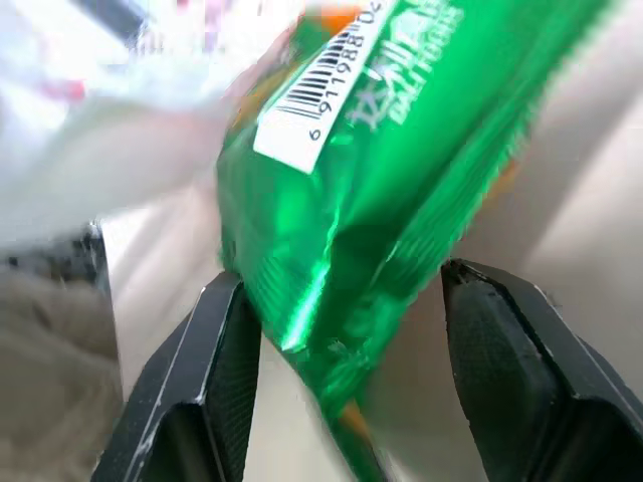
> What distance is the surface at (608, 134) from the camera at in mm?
approx. 93mm
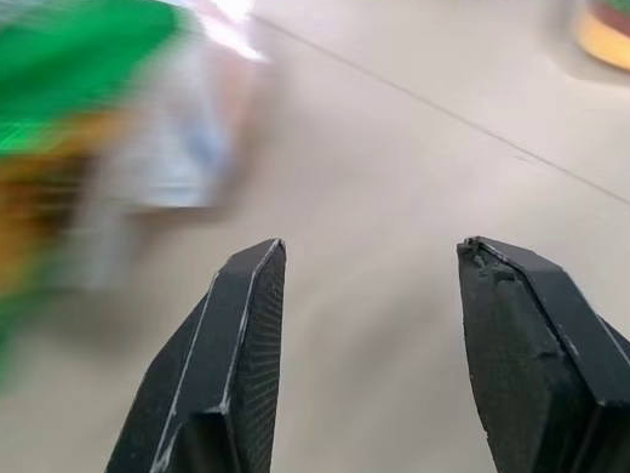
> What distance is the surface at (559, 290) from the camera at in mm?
approx. 69mm
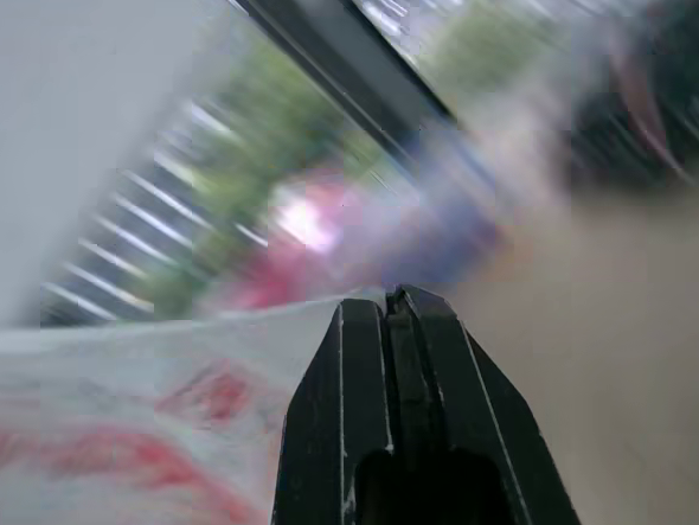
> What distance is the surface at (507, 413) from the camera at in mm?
approx. 61mm
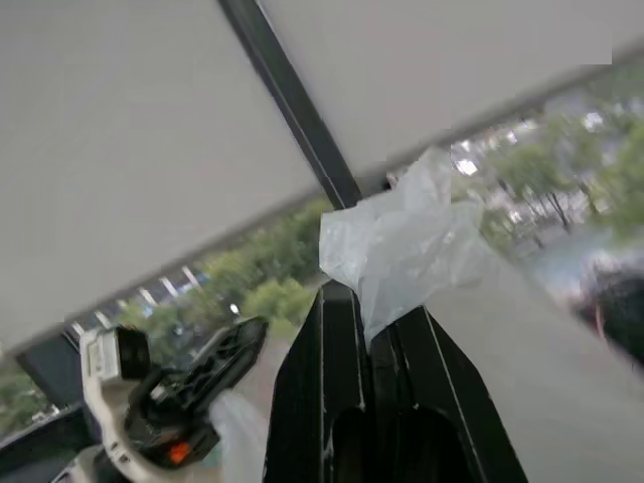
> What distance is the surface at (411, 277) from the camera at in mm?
approx. 82mm
